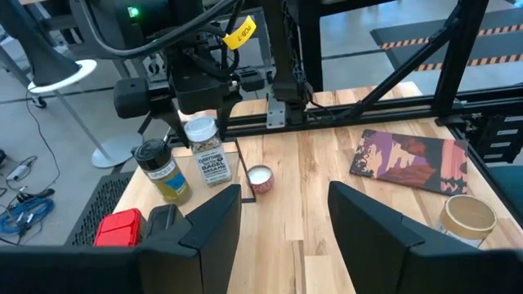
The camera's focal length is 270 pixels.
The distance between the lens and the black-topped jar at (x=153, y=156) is 347 mm.
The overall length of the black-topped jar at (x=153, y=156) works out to 109 mm.
